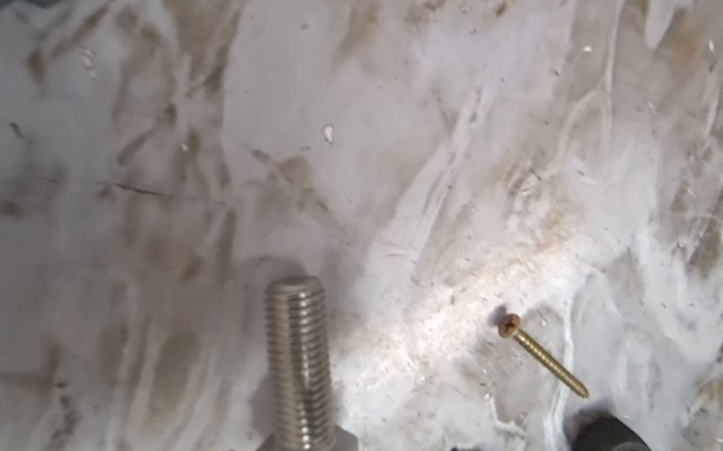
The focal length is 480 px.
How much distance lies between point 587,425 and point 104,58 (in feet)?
0.557

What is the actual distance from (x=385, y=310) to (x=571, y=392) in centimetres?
6.7

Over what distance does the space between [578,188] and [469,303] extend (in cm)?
4.5

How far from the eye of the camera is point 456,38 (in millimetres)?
128

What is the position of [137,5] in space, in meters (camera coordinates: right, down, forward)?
(-0.053, -0.049, 0.111)

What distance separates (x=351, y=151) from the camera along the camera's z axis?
0.127 metres

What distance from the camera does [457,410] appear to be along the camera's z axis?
14.7 centimetres

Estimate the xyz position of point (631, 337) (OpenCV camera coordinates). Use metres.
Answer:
(0.085, 0.033, 0.155)

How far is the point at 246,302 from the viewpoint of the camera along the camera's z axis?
0.129m

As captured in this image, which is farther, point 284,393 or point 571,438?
point 571,438

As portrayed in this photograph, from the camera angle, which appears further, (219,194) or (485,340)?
(485,340)

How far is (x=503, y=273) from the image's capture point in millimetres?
142

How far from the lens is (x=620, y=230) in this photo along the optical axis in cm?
14.7

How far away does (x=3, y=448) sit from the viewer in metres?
0.122

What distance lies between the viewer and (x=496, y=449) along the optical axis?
15.2cm

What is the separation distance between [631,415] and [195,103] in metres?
0.160

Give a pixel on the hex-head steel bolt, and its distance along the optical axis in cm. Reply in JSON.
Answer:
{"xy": [301, 398], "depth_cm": 12.1}
